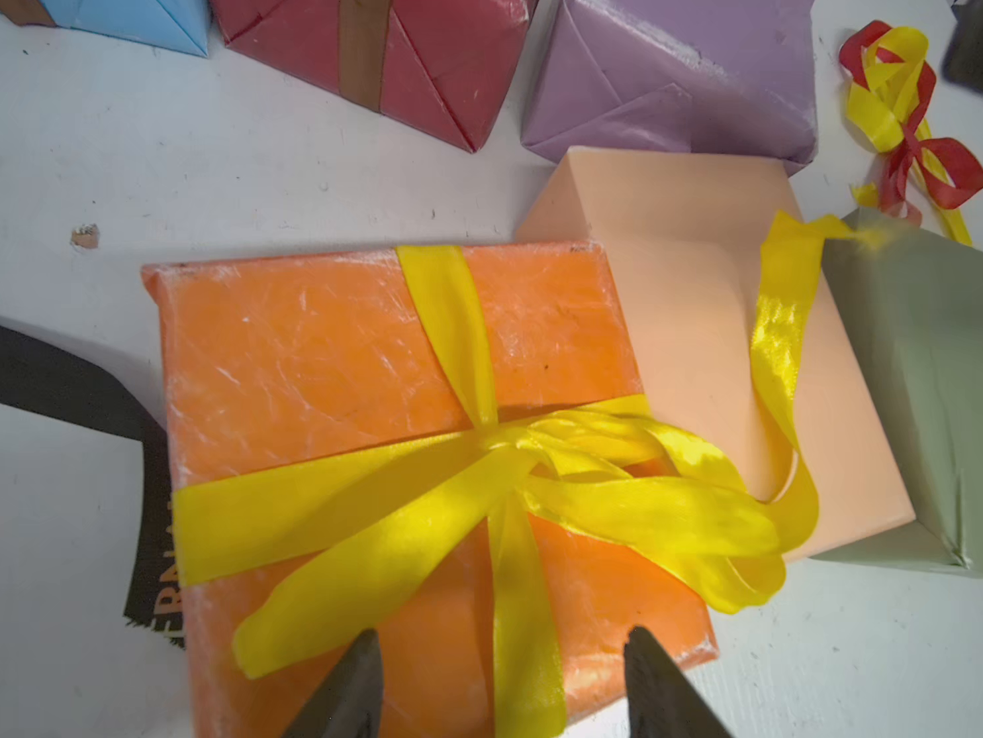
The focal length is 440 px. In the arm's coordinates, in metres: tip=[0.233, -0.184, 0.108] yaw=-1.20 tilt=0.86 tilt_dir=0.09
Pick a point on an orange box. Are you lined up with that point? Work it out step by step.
Orange box: at (303, 371)
Spot straight below the gripper: (452, 623)
Offset right in the image ~ -0.041 m
Offset up in the image ~ 0.057 m
Image right, in the arm's axes = (cos(yaw), sin(yaw)) = (cos(-1.20), sin(-1.20)) = (0.362, -0.932)
Image up, in the arm's axes = (-sin(yaw), cos(yaw)) = (0.932, 0.362)
Move = offset right * image right + offset up * image up = -0.041 * (0.362, -0.932) + 0.057 * (0.932, 0.362) = (0.038, 0.059) m
Target = tip + move = (0.233, -0.184) + (0.038, 0.059) = (0.271, -0.125) m
Distance to move = sqrt(0.038**2 + 0.059**2) = 0.070 m
Lined up (within 0.02 m)? 0.070 >= 0.02, so no
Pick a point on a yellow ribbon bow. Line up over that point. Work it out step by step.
Yellow ribbon bow: at (382, 507)
Spot straight below the gripper: (452, 623)
Offset right in the image ~ -0.019 m
Offset up in the image ~ 0.025 m
Image right, in the arm's axes = (cos(yaw), sin(yaw)) = (cos(-1.20), sin(-1.20)) = (0.362, -0.932)
Image up, in the arm's axes = (-sin(yaw), cos(yaw)) = (0.932, 0.362)
Move = offset right * image right + offset up * image up = -0.019 * (0.362, -0.932) + 0.025 * (0.932, 0.362) = (0.016, 0.027) m
Target = tip + move = (0.233, -0.184) + (0.016, 0.027) = (0.249, -0.157) m
Distance to move = sqrt(0.016**2 + 0.027**2) = 0.031 m
Already lined up (within 0.02 m)? 0.031 >= 0.02, so no
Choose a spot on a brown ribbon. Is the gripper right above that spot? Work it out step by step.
Brown ribbon: at (360, 29)
Spot straight below the gripper: (452, 623)
Offset right in the image ~ -0.038 m
Offset up in the image ~ 0.219 m
Image right, in the arm's axes = (cos(yaw), sin(yaw)) = (cos(-1.20), sin(-1.20)) = (0.362, -0.932)
Image up, in the arm's axes = (-sin(yaw), cos(yaw)) = (0.932, 0.362)
Move = offset right * image right + offset up * image up = -0.038 * (0.362, -0.932) + 0.219 * (0.932, 0.362) = (0.190, 0.115) m
Target = tip + move = (0.233, -0.184) + (0.190, 0.115) = (0.423, -0.069) m
Distance to move = sqrt(0.190**2 + 0.115**2) = 0.222 m
Lined up (within 0.02 m)? 0.222 >= 0.02, so no
